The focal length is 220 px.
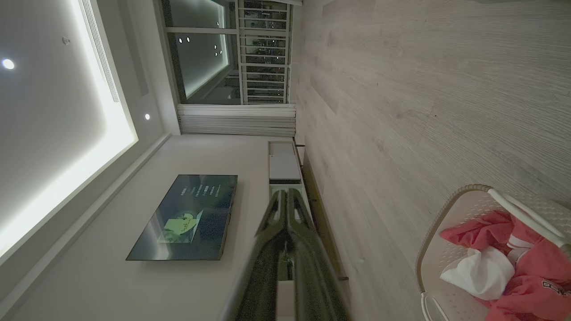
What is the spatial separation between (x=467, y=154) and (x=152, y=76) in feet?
15.10

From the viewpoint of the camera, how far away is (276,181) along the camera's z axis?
2.24m

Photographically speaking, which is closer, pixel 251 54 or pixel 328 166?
pixel 328 166

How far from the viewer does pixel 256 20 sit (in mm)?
3992

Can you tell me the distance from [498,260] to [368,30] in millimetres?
1128

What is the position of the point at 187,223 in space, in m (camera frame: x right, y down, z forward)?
(-0.870, 0.551, 1.978)

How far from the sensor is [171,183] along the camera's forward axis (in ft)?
8.90

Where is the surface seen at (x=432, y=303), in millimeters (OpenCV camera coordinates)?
(319, 307, 472)

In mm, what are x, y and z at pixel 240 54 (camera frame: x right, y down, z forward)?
(-852, -2045, 4222)

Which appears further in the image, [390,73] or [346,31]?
[346,31]

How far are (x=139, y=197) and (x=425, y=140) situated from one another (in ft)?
9.06

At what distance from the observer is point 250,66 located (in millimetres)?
4297

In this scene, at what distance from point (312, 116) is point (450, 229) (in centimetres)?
226.5

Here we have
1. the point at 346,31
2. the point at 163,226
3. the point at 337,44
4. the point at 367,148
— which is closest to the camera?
the point at 367,148

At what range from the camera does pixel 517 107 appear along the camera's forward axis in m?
0.43

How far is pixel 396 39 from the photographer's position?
2.873 feet

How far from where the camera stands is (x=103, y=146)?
286.4 cm

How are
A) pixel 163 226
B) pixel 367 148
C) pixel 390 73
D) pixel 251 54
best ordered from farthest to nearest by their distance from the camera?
pixel 251 54, pixel 163 226, pixel 367 148, pixel 390 73

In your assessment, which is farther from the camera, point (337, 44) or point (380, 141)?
point (337, 44)

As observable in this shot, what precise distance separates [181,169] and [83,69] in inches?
71.56

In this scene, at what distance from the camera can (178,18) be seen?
4124mm

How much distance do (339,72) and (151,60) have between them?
3670 millimetres

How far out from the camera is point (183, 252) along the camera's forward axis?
1709 millimetres
